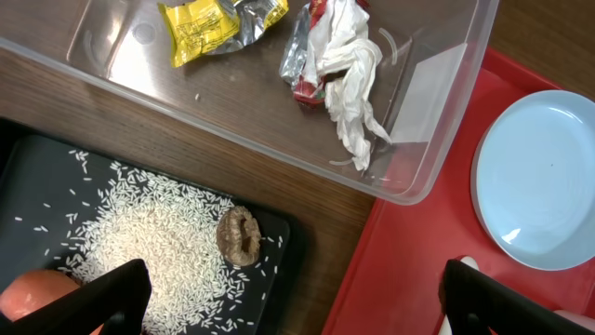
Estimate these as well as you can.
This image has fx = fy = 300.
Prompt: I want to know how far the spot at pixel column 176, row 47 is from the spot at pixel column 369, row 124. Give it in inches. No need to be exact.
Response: 7 inches

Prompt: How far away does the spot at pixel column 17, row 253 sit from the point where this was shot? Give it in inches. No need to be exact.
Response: 10 inches

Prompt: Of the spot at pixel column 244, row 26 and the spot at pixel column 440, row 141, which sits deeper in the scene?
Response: The spot at pixel column 244, row 26

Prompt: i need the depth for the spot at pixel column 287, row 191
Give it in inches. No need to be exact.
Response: 11 inches

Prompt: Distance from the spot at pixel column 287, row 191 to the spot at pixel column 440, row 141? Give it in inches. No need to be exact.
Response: 6 inches

